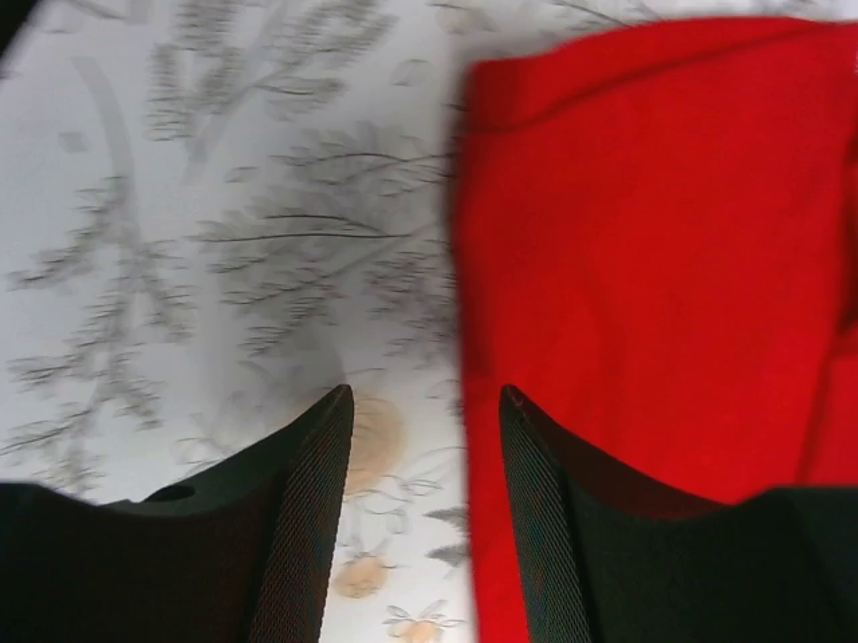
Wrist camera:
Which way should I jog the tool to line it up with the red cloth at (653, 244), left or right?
Right, judging by the image.
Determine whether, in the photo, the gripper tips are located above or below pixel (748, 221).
In the photo, the gripper tips are below pixel (748, 221).
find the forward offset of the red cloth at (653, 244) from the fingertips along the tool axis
Roughly 1.7 in.
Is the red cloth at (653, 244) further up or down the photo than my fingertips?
The red cloth at (653, 244) is further up in the photo.
